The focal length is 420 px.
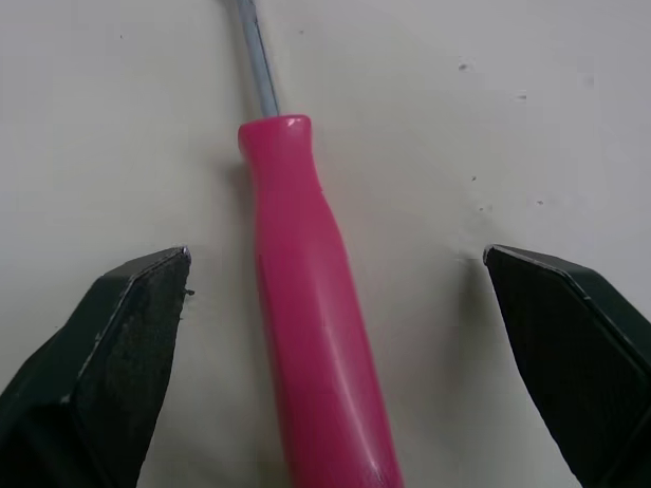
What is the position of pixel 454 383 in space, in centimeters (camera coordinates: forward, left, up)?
(9.7, -3.0, -3.3)

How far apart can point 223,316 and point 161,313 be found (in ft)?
0.075

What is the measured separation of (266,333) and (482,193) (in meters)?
0.072

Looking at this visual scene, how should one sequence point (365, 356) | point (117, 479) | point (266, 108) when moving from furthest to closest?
point (266, 108) > point (365, 356) > point (117, 479)

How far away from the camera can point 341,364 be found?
0.269 feet

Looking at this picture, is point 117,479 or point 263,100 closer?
point 117,479

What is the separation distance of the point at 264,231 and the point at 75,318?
4.6cm

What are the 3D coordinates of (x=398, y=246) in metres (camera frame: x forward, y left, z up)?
(0.112, -0.020, -0.001)

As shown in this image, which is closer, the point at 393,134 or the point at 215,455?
the point at 215,455

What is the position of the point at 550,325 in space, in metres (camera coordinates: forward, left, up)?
(0.074, -0.040, -0.015)

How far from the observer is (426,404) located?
95 millimetres

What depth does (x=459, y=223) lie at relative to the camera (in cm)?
11.5

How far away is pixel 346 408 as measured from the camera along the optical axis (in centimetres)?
7.9

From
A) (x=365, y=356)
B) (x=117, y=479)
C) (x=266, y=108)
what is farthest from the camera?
(x=266, y=108)

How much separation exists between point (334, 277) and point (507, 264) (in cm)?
3.8

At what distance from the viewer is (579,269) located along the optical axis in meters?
0.071

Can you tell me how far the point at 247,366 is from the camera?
3.87 inches

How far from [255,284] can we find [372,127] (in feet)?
0.192

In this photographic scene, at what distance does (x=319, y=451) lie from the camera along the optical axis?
77 millimetres

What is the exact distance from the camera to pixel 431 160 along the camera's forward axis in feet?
0.399

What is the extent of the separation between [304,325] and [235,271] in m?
0.030

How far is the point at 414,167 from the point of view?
121 millimetres

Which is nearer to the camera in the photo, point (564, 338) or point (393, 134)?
point (564, 338)
